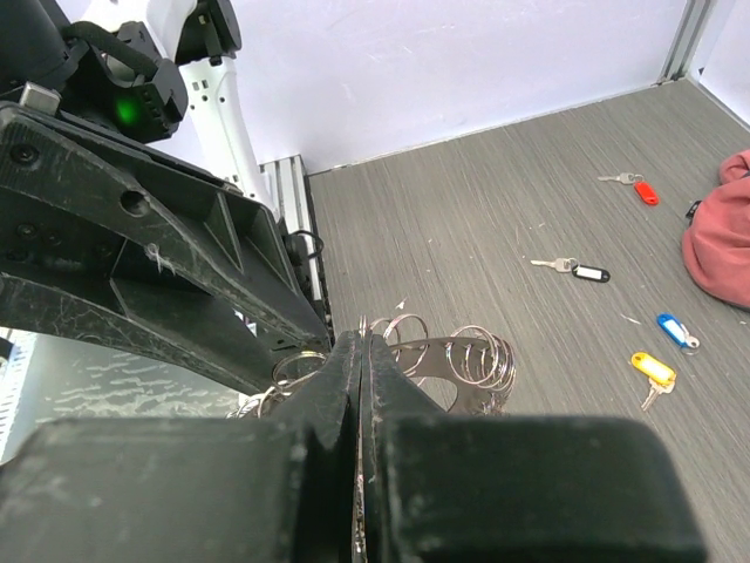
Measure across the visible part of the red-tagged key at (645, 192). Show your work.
Physical size ≈ 4.6 cm
Endpoints: (637, 182), (656, 205)
Size in the image = sqrt((656 - 637)^2 + (205 - 182)^2) = 30 px
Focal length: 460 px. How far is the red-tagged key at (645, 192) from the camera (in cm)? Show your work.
Distance from the camera = focal length * physical size / size in the image = 460 * 4.6 / 30 = 70.5 cm
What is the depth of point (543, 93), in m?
0.854
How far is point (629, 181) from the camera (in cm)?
70.2
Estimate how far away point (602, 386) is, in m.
0.532
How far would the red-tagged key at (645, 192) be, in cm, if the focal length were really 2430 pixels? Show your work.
Distance from the camera = focal length * physical size / size in the image = 2430 * 4.6 / 30 = 372.6 cm
